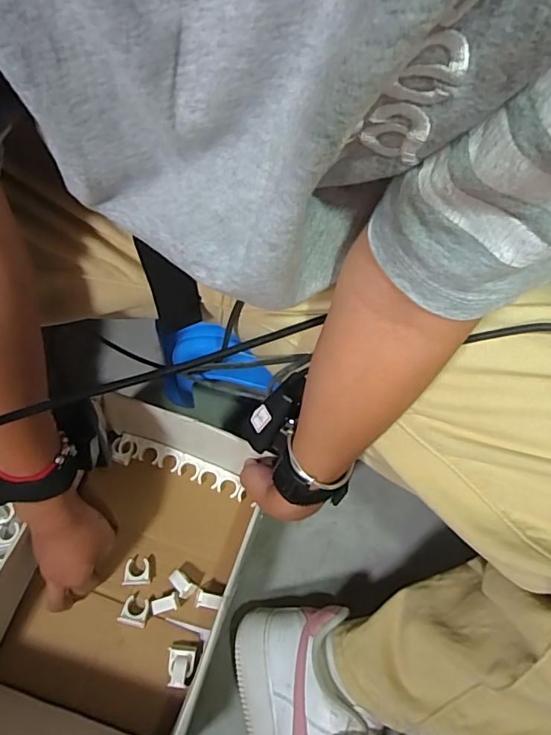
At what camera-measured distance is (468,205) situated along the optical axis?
0.554 ft

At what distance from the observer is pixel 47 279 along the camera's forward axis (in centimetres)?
32.9

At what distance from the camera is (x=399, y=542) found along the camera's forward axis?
0.568m

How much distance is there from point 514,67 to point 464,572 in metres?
0.395

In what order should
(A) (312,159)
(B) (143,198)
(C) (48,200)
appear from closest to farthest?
(A) (312,159) < (B) (143,198) < (C) (48,200)

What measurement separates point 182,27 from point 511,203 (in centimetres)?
12.9

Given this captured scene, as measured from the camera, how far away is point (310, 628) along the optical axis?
0.451 metres

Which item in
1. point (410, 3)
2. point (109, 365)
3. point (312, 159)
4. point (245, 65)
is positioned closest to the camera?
point (410, 3)

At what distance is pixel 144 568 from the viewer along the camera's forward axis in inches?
21.49

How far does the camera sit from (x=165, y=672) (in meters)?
0.509

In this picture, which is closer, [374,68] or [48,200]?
[374,68]

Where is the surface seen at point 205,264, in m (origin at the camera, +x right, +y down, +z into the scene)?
(-0.036, -0.053, 0.249)

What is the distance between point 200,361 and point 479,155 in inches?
8.38

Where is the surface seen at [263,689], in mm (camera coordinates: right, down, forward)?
(-11, 294, 444)

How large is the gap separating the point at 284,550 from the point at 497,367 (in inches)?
14.54

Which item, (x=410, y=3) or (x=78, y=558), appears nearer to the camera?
(x=410, y=3)

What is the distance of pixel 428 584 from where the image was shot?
1.370 feet

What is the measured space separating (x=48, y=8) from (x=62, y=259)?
6.89 inches

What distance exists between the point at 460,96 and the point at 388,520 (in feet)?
1.683

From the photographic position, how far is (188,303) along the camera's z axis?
1.179 ft

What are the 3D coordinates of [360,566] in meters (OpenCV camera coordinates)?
(0.098, 0.231, 0.562)

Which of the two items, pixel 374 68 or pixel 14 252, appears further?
pixel 14 252

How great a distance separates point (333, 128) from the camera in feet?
0.439
